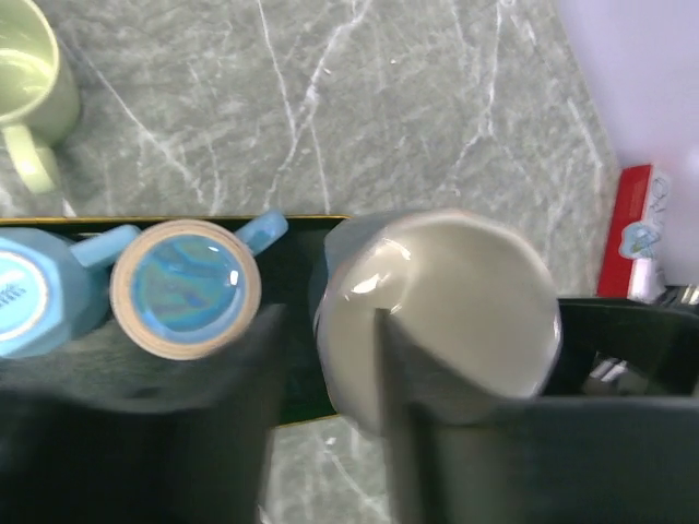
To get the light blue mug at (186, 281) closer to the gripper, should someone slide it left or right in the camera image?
right
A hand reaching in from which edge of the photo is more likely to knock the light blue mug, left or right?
left
